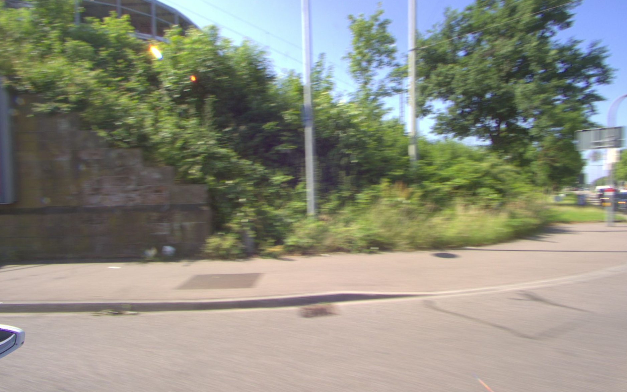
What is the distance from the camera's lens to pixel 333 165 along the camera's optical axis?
1028cm

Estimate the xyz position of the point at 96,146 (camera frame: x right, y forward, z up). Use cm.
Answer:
(-516, 788, 112)

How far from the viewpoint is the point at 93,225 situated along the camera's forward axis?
7795mm

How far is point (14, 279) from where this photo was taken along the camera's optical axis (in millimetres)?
6368

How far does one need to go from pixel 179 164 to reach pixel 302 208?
3277mm

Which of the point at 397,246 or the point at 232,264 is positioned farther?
the point at 397,246

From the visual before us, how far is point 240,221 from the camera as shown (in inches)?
306

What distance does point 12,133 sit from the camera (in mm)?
7768

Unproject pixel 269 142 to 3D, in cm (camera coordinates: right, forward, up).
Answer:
(-140, 1051, 164)

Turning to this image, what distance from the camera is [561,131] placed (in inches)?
943

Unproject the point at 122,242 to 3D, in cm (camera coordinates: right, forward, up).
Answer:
(-452, 778, -105)

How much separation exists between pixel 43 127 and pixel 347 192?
7.73 meters

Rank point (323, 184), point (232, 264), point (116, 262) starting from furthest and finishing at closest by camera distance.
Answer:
1. point (323, 184)
2. point (116, 262)
3. point (232, 264)

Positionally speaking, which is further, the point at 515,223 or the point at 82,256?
the point at 515,223

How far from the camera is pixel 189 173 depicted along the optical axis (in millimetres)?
8427

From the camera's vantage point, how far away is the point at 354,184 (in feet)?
33.1

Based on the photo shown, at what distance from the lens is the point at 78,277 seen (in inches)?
250

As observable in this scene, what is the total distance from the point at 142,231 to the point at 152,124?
8.48 ft

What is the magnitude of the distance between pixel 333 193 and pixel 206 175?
3.59 metres

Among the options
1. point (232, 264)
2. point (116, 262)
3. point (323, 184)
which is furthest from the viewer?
point (323, 184)

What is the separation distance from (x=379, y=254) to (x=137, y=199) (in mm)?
5890

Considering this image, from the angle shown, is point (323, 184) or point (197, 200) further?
point (323, 184)

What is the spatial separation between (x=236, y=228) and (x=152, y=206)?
213cm
